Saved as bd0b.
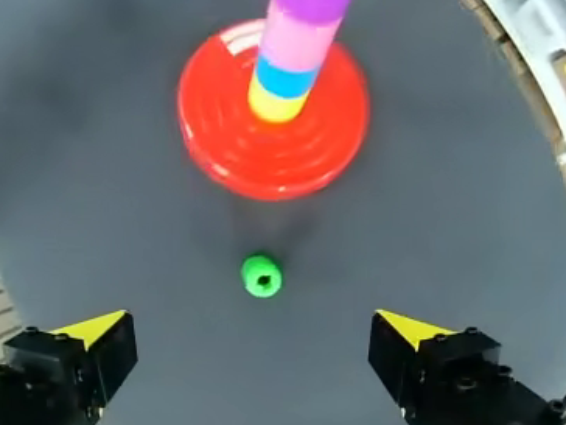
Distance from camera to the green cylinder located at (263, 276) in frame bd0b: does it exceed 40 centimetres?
No
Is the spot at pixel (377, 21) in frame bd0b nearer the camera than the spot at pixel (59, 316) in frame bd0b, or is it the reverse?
spot at pixel (59, 316) in frame bd0b
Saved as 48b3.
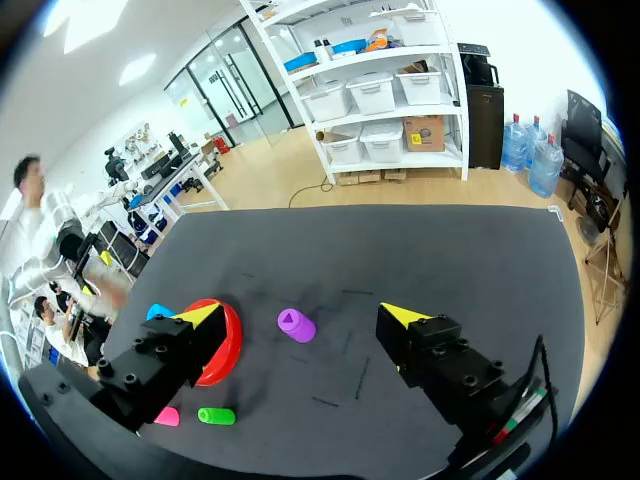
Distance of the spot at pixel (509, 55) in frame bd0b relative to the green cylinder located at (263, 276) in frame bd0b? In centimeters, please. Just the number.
160.8
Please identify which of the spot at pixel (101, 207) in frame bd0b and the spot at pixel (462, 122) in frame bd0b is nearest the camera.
spot at pixel (101, 207) in frame bd0b
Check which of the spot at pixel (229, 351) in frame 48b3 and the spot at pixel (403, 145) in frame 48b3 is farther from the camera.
spot at pixel (403, 145) in frame 48b3
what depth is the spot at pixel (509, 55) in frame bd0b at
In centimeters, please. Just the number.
114.1
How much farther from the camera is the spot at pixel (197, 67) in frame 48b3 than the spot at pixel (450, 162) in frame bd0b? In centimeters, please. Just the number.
272.8
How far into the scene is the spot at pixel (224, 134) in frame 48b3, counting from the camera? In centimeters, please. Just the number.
422.5
